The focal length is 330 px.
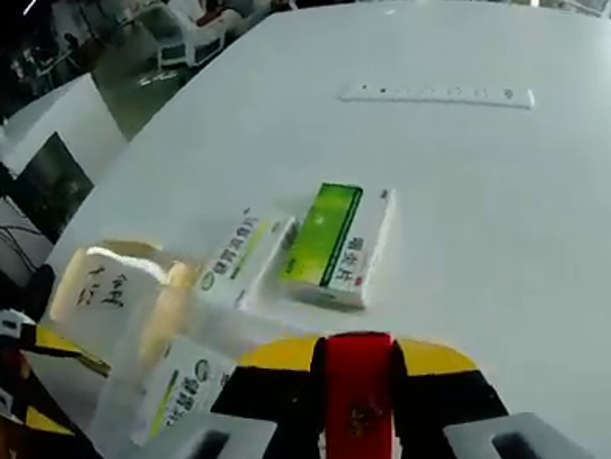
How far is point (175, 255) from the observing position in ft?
1.220

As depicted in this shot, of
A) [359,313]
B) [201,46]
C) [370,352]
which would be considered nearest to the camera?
[370,352]

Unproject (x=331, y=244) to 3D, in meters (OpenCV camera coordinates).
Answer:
(0.023, 0.013, 0.297)

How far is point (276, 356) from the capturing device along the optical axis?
0.296ft

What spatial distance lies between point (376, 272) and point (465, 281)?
8.2cm

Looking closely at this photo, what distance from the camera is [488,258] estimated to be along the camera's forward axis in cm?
27.2

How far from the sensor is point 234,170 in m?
0.450

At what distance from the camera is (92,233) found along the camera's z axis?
0.464 m

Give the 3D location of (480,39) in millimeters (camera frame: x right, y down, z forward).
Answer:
(356, -392, 533)

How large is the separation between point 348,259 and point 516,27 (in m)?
0.716

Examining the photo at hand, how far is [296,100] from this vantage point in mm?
525

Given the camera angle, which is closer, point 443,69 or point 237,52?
point 443,69

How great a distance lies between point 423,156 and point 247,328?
0.903 ft

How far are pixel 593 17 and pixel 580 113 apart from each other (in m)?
0.644

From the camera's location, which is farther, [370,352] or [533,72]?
[533,72]

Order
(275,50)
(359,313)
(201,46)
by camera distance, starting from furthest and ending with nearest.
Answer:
1. (201,46)
2. (275,50)
3. (359,313)

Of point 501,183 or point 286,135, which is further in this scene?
point 286,135

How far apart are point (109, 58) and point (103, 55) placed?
0.663 ft

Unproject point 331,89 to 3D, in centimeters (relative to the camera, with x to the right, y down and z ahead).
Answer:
(3.9, -23.4, 52.1)

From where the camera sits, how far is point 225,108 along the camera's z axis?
57.8 centimetres

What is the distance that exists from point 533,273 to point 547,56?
49.5 cm

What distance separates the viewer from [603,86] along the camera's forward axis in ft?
1.175

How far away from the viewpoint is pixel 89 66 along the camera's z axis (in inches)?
161.80
